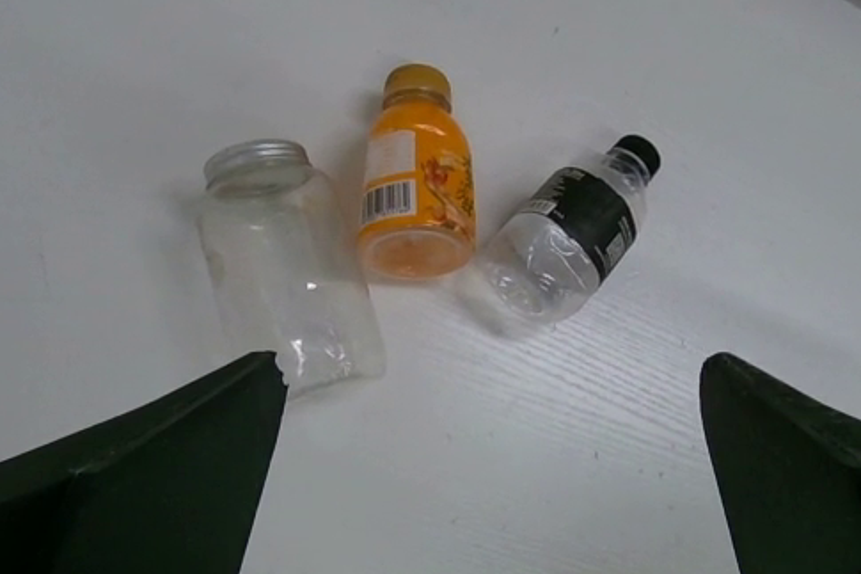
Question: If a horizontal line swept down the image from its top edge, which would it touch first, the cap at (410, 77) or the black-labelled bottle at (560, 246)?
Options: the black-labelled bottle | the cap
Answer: the cap

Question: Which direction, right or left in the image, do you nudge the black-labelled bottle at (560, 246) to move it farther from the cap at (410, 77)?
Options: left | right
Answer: right

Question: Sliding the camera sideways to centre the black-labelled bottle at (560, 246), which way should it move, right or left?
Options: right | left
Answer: right

